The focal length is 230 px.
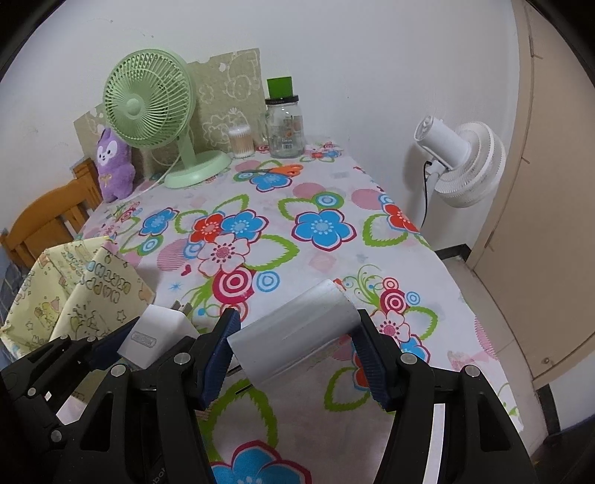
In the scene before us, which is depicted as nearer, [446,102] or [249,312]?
[249,312]

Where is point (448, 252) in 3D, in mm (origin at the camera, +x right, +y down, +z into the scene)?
(876, -15, 1103)

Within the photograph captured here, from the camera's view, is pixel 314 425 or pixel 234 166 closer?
pixel 314 425

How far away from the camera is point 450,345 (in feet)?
0.535

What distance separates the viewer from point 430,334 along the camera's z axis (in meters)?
0.175

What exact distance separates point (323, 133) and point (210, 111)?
1.051 feet

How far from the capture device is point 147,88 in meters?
0.250

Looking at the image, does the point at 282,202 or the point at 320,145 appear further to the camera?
the point at 320,145

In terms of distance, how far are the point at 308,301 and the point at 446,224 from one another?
113.3cm

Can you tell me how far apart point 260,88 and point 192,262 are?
482 mm

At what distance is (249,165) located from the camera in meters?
0.474

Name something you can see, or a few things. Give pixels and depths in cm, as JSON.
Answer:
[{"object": "pale grey rounded block", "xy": [297, 335], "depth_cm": 9.1}]

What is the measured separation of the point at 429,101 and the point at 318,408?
83.0cm

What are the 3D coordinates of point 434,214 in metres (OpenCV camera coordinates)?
(0.632, -0.186, 0.892)

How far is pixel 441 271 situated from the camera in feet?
0.735

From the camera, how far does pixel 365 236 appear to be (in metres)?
0.276

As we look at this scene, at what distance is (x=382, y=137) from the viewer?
0.610 metres

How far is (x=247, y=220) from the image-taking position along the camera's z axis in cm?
32.1
